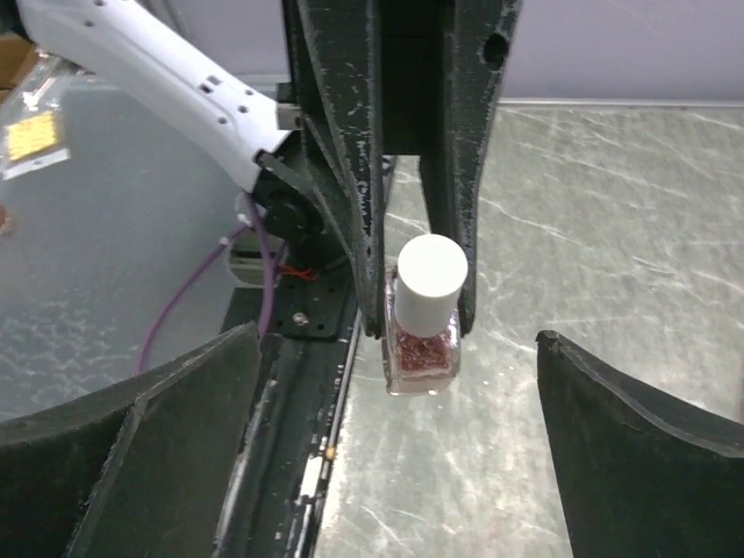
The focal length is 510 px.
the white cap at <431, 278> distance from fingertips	4.2 centimeters.
